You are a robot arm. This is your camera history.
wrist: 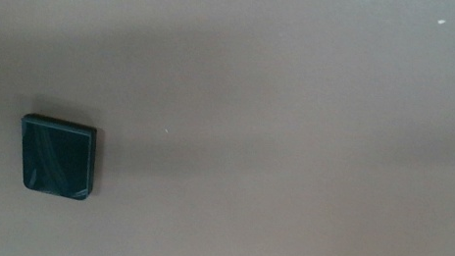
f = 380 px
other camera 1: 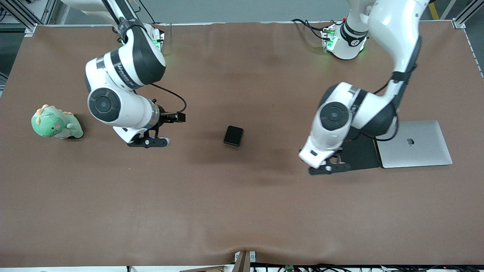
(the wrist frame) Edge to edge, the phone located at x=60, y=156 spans 7.7 cm.
